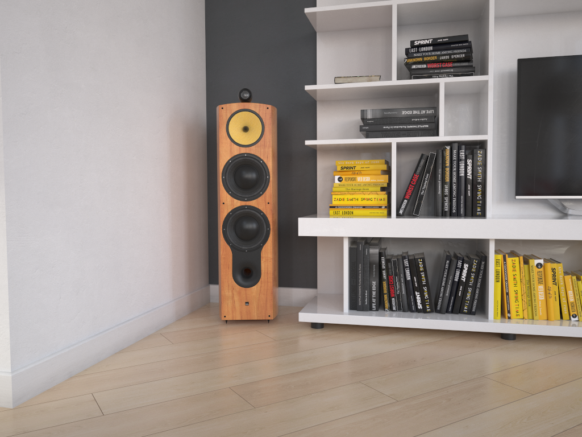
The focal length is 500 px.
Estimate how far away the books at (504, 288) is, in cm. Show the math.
Edges: (500, 250), (507, 318)
True span: about 29.7 cm
Span in the image = sqrt((507 - 500)^2 + (318 - 250)^2) = 68 px
Distance = focal length * true span / span in the image = 500 * 29.7 / 68 = 218.4 cm
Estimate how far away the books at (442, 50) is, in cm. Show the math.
Edges: (405, 52), (472, 46)
True span: about 31.0 cm
Span in the image = sqrt((472 - 405)^2 + (52 - 46)^2) = 67 px
Distance = focal length * true span / span in the image = 500 * 31.0 / 67 = 231.3 cm
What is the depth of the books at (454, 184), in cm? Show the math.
Edges: (454, 142), (453, 216)
True span: about 34.3 cm
Span in the image = sqrt((454 - 453)^2 + (216 - 142)^2) = 74 px
Distance = focal length * true span / span in the image = 500 * 34.3 / 74 = 231.8 cm
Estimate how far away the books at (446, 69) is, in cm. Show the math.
Edges: (409, 72), (474, 67)
True span: about 30.1 cm
Span in the image = sqrt((474 - 409)^2 + (72 - 67)^2) = 65 px
Distance = focal length * true span / span in the image = 500 * 30.1 / 65 = 231.5 cm
